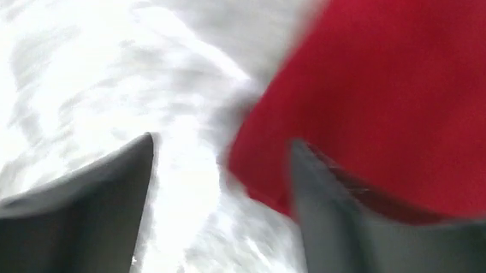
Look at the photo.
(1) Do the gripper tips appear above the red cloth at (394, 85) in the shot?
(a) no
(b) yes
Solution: (a)
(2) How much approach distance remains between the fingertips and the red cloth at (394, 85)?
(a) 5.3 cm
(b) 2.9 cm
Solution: (a)
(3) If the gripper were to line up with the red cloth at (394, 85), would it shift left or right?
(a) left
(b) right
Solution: (b)
